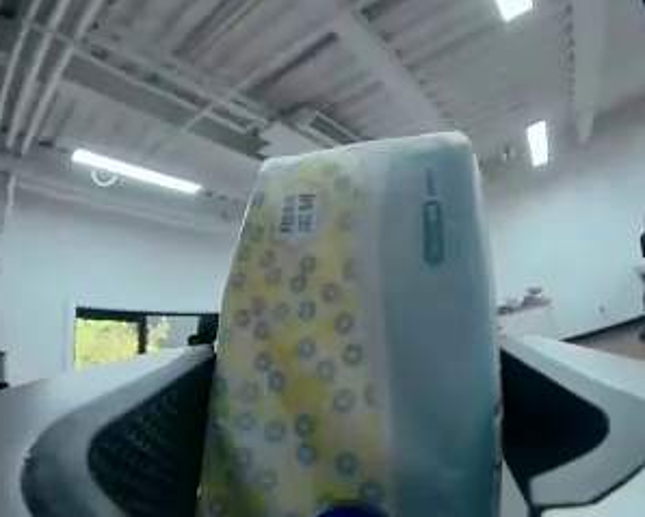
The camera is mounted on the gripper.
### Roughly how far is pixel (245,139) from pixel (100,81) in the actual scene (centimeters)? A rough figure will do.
136 centimetres

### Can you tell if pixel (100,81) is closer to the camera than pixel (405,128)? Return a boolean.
true

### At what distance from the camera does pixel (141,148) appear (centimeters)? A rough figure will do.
293 centimetres

